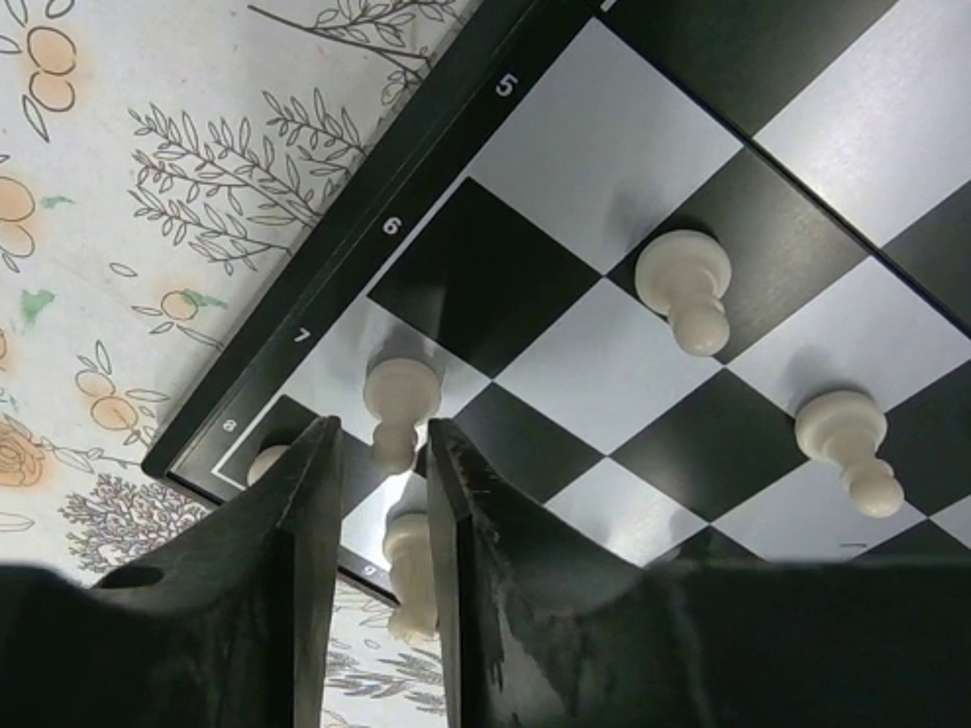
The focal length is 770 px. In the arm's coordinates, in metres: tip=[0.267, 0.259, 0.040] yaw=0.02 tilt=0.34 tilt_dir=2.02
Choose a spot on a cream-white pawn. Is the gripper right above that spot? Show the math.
Cream-white pawn: at (401, 391)
Where the gripper would land: (379, 439)
Gap right in the image ≈ 0.003 m
Gap up in the image ≈ 0.006 m
Image right, in the arm's axes = (cos(yaw), sin(yaw)) = (cos(0.02), sin(0.02)) = (1.000, 0.020)
Image up, in the arm's axes = (-sin(yaw), cos(yaw)) = (-0.020, 1.000)
Move = gap right · image right + gap up · image up = 0.003 · (1.000, 0.020) + 0.006 · (-0.020, 1.000) = (0.003, 0.006) m
New position = tip + move = (0.267, 0.259) + (0.003, 0.006) = (0.270, 0.265) m
Length of the move = √(0.003² + 0.006²) = 0.007 m
Lined up (within 0.02 m)? 0.007 < 0.02, so yes
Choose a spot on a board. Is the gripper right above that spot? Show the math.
Board: at (779, 83)
Where the gripper would land: (379, 439)
Gap right in the image ≈ 0.061 m
Gap up in the image ≈ 0.067 m
Image right, in the arm's axes = (cos(yaw), sin(yaw)) = (cos(0.02), sin(0.02)) = (1.000, 0.020)
Image up, in the arm's axes = (-sin(yaw), cos(yaw)) = (-0.020, 1.000)
Move = gap right · image right + gap up · image up = 0.061 · (1.000, 0.020) + 0.067 · (-0.020, 1.000) = (0.060, 0.068) m
New position = tip + move = (0.267, 0.259) + (0.060, 0.068) = (0.327, 0.327) m
Length of the move = √(0.060² + 0.068²) = 0.091 m
Lined up (within 0.02 m)? 0.091 ≥ 0.02, so no
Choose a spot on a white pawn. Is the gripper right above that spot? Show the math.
White pawn: at (683, 273)
Where the gripper would land: (379, 439)
Gap right in the image ≈ 0.052 m
Gap up in the image ≈ 0.036 m
Image right, in the arm's axes = (cos(yaw), sin(yaw)) = (cos(0.02), sin(0.02)) = (1.000, 0.020)
Image up, in the arm's axes = (-sin(yaw), cos(yaw)) = (-0.020, 1.000)
Move = gap right · image right + gap up · image up = 0.052 · (1.000, 0.020) + 0.036 · (-0.020, 1.000) = (0.051, 0.037) m
New position = tip + move = (0.267, 0.259) + (0.051, 0.037) = (0.318, 0.296) m
Length of the move = √(0.051² + 0.037²) = 0.063 m
Lined up (within 0.02 m)? 0.063 ≥ 0.02, so no
